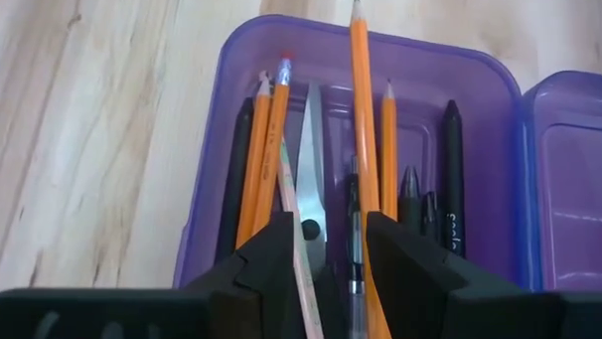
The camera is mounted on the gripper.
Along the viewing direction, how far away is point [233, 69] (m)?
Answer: Approximately 0.145 m.
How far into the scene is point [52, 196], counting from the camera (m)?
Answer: It's roughly 0.154 m from the lens.
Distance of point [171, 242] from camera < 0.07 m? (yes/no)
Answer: No.
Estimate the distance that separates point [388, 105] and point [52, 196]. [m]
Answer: It comes to 0.172 m.
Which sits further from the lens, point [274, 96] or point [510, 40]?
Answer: The farther one is point [510, 40].
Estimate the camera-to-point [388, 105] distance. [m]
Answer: Around 0.168 m.
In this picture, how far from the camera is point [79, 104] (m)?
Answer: That's 0.165 m.
